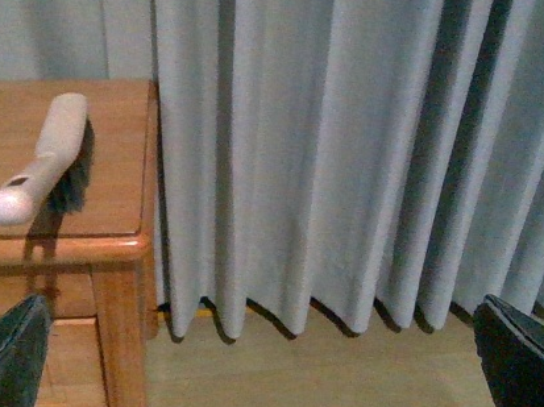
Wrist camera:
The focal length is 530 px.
How far is the surface at (225,254) from where the picture was taken? A rough figure will do. 90 cm
Guess how far the surface at (481,57) is from the lens. A rough figure will do. 82 cm
Determine whether the brush @ (44,166) is located at a distance greater than 70 cm from the camera. No
I want to know how far the surface at (261,111) is from the brush @ (44,166). A rough figure will do. 46 cm
